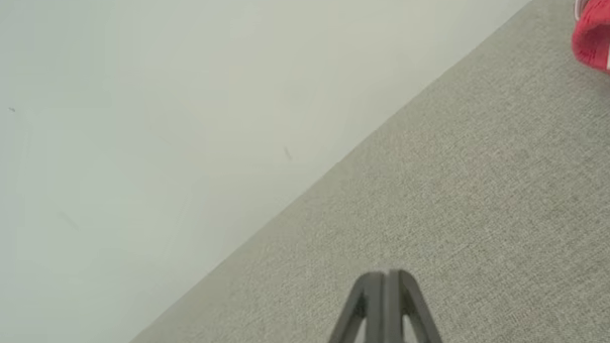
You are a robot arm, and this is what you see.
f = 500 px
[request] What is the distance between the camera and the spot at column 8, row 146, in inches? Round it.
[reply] approx. 27 in
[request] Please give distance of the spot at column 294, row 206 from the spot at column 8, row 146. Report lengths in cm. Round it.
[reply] approx. 40 cm
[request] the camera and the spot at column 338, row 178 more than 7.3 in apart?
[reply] yes
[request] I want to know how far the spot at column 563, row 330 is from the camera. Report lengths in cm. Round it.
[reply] approx. 16 cm
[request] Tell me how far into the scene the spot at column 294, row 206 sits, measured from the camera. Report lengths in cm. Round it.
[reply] approx. 46 cm
